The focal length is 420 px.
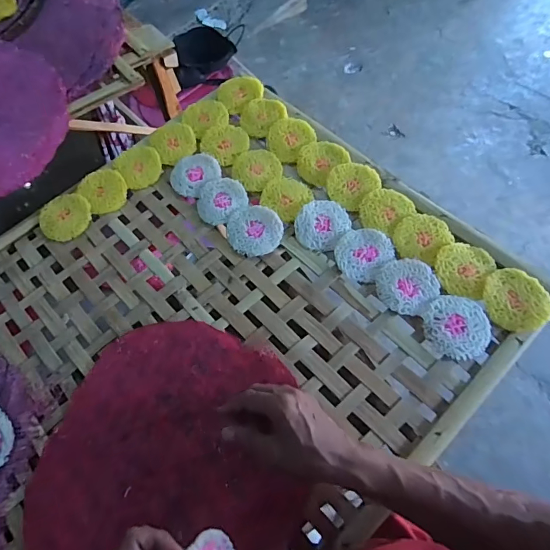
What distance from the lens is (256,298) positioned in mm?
570

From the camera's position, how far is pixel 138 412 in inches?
19.98

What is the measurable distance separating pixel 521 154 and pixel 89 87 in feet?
5.65

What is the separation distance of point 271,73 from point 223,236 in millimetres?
1605

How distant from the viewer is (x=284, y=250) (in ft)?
1.97

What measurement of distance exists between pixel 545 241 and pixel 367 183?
1.25 m

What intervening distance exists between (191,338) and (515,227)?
4.869 feet

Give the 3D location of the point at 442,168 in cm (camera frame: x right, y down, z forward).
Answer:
(67.4, -43.5, 173.0)

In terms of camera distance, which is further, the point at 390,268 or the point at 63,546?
the point at 390,268

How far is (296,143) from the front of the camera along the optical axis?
0.66 metres

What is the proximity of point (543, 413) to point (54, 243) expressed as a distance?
141.9 cm

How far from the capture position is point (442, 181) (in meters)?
1.72

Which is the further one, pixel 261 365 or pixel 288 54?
pixel 288 54

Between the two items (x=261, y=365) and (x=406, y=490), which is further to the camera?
(x=261, y=365)

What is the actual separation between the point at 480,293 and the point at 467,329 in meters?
0.05

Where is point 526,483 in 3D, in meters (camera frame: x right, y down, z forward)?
(0.705, 0.582, 1.294)

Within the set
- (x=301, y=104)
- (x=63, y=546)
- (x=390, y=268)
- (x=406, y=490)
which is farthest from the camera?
(x=301, y=104)

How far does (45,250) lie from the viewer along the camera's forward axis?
607 millimetres

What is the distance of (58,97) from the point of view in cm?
62.7

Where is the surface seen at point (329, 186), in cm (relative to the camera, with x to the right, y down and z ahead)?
(8.1, -13.4, 63.2)

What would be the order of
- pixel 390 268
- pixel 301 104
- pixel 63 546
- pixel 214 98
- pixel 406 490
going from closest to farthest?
1. pixel 406 490
2. pixel 63 546
3. pixel 390 268
4. pixel 214 98
5. pixel 301 104

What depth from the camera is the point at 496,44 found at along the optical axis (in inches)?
78.22

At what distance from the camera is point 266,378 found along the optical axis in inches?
20.67
